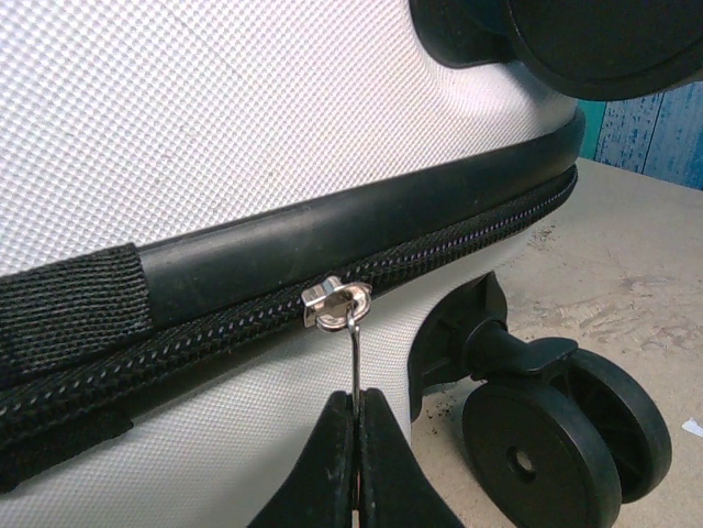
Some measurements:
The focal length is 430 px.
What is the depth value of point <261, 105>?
Approx. 8.4 cm
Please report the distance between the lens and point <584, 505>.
Approx. 13.0 cm
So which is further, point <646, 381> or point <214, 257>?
Point <646, 381>
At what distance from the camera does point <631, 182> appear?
Approx. 50.9 cm
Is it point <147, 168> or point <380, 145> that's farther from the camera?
Point <380, 145>
